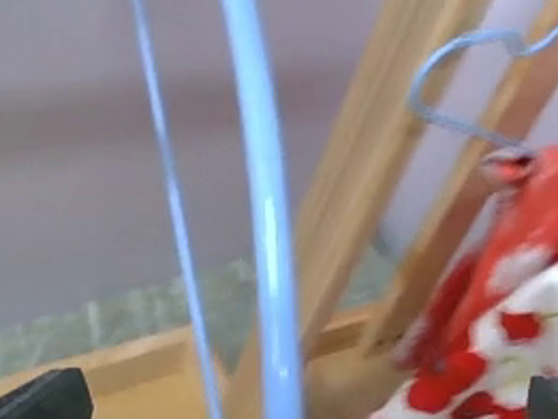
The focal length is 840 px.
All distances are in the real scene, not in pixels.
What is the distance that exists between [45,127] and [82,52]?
65 mm

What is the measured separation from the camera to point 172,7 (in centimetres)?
60.4

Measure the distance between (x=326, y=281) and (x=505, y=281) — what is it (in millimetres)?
106

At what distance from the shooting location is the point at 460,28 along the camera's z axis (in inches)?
14.44

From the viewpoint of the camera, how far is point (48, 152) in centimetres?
63.8

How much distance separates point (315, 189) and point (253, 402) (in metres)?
0.193

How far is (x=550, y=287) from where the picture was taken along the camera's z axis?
0.395 meters

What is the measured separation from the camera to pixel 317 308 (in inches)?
19.79

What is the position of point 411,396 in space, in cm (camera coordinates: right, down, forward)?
(7.4, 10.4, 45.3)

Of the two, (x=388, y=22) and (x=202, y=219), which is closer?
(x=388, y=22)

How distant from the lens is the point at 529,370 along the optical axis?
17.31 inches

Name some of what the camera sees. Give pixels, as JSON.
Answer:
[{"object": "light blue hanger", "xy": [266, 266]}]

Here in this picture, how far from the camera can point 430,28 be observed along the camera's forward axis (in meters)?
0.375

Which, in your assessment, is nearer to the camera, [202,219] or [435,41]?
[435,41]

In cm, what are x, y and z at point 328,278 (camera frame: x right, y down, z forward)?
(2.9, 4.1, 48.6)

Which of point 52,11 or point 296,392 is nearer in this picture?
point 296,392

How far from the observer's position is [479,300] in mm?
498

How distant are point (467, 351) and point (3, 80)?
0.351m
